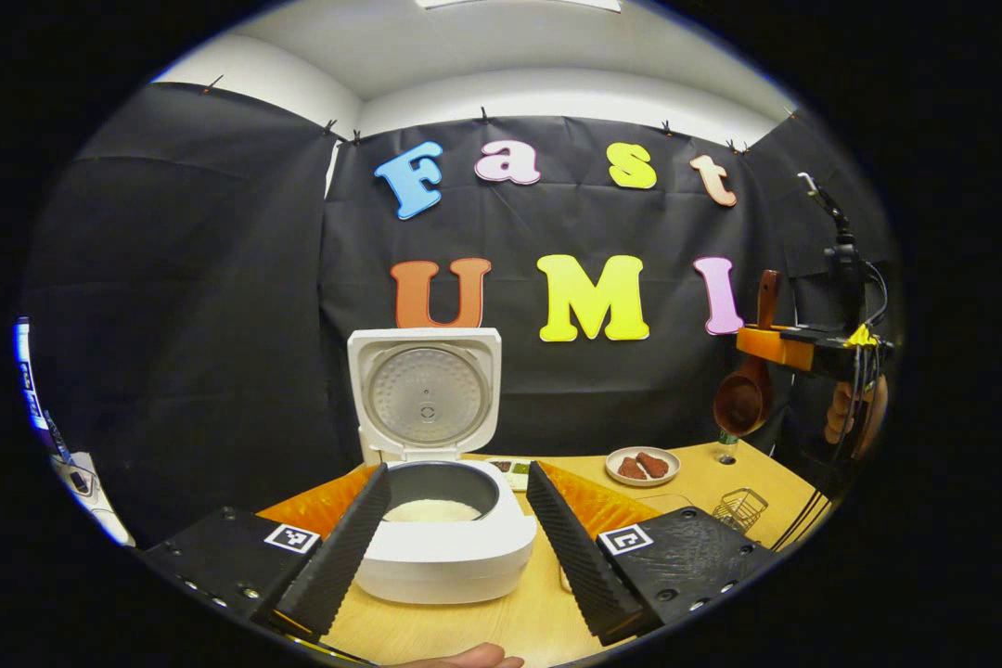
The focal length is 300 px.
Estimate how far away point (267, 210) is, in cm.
65.0
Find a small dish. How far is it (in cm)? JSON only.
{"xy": [623, 453], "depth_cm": 65.0}
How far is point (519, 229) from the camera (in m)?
0.84
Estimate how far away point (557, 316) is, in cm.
82.0
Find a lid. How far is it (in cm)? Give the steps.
Pixel: (424, 369)
Endpoints: (353, 395), (498, 392)
Span in the image = sqrt((498 - 353)**2 + (395 - 392)**2) = 145 px
Real span ~ 22.2 cm
Distance = focal length * real span / span in the image = 300 * 22.2 / 145 = 45.9 cm
